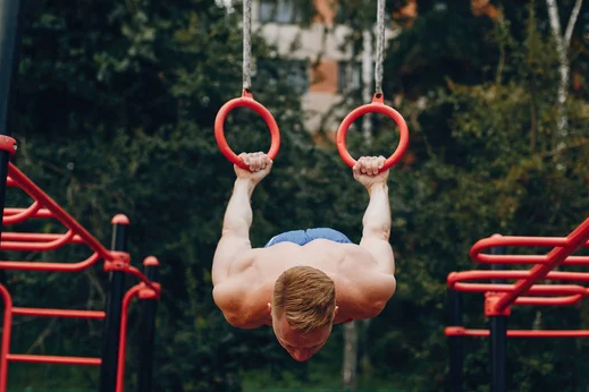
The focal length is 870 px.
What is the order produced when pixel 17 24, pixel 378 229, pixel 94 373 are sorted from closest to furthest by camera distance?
1. pixel 17 24
2. pixel 378 229
3. pixel 94 373

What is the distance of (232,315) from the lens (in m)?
3.15

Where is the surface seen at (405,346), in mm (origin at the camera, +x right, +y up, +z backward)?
(1211, -1637, -9455)

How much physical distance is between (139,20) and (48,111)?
152cm

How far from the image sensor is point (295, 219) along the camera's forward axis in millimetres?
9187

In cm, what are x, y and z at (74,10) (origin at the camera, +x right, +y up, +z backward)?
(-226, 191, -898)

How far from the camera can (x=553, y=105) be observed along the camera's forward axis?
9.79 metres

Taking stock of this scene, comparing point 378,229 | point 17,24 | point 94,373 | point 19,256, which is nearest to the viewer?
point 17,24

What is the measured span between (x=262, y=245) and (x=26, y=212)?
5470mm

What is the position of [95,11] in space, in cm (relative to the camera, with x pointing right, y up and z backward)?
(-205, 190, -901)

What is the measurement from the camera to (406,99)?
1387 centimetres

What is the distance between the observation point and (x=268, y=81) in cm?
984

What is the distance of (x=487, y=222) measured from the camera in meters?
9.19

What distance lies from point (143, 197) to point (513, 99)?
4.17 m

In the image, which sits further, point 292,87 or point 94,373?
point 94,373

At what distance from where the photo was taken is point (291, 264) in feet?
10.2

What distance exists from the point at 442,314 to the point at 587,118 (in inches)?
107

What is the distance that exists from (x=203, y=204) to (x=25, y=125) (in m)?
2.05

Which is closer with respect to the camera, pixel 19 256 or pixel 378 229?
pixel 378 229

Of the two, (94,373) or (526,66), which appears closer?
(526,66)

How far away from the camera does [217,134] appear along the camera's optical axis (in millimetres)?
3183

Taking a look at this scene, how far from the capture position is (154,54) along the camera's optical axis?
28.8 ft

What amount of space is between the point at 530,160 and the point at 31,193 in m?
6.62
